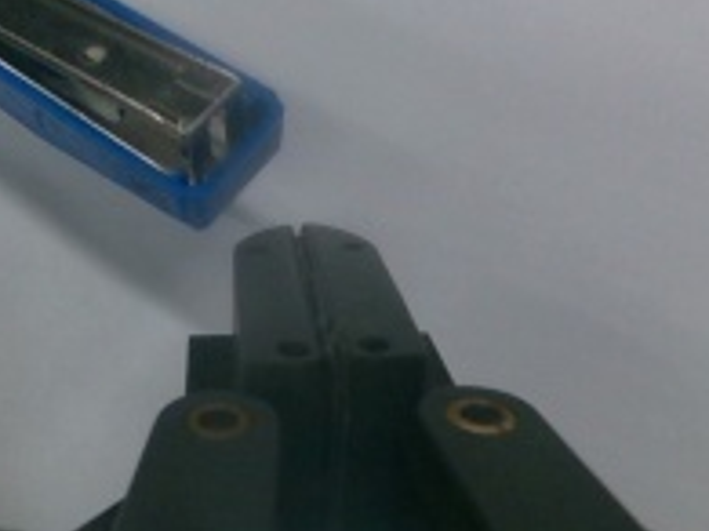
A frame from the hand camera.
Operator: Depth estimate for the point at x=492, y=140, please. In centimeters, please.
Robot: 17.0 cm.
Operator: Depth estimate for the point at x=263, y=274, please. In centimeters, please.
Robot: 9.8 cm.
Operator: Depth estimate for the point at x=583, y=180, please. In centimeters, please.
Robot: 16.8 cm.
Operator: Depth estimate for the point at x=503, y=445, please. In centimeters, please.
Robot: 7.1 cm.
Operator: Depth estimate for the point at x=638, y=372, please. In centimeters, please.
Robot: 15.0 cm.
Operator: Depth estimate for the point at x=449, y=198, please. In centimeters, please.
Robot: 16.2 cm.
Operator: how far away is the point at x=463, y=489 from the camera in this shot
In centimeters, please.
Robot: 6.5 cm.
